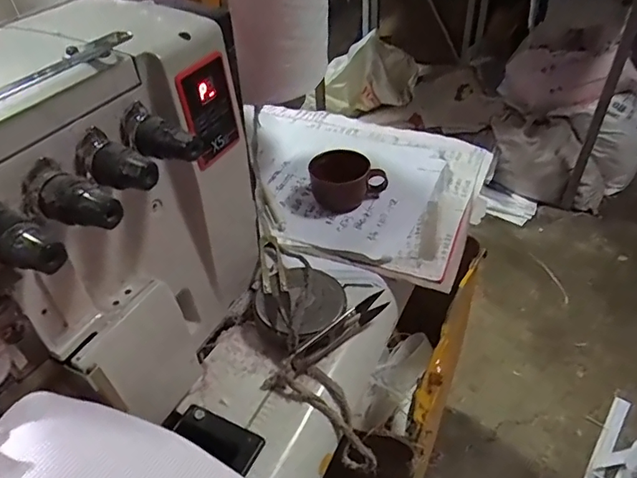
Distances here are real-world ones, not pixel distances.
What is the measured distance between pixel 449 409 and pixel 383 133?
0.774m

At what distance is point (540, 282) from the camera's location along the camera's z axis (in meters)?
1.486

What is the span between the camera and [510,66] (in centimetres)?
237.7

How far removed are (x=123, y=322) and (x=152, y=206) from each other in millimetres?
77

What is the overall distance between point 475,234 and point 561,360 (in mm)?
552

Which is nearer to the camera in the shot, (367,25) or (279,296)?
(279,296)

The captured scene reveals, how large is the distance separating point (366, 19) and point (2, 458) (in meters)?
2.840

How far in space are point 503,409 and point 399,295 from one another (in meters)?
0.830

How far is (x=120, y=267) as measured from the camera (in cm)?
30.8

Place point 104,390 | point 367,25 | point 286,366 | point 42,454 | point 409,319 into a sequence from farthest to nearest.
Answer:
point 367,25, point 409,319, point 286,366, point 104,390, point 42,454

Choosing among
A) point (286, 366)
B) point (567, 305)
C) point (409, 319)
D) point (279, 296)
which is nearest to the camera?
point (286, 366)

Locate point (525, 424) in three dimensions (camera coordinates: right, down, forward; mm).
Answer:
(470, 419, 1124)

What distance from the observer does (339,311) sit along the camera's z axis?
41.1 centimetres

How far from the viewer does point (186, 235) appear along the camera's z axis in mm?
359

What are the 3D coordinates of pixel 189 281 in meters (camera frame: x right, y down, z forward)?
(-0.098, 0.032, 0.376)

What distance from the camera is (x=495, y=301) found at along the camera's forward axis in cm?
139.8

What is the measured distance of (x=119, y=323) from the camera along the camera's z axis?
290 millimetres

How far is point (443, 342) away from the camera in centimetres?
70.1

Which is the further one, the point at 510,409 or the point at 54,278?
the point at 510,409

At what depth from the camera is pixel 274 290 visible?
1.388ft

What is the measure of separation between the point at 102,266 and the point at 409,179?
37.4 cm

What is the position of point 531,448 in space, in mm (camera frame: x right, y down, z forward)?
(469, 461, 1092)

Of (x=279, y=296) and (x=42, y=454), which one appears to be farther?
(x=279, y=296)
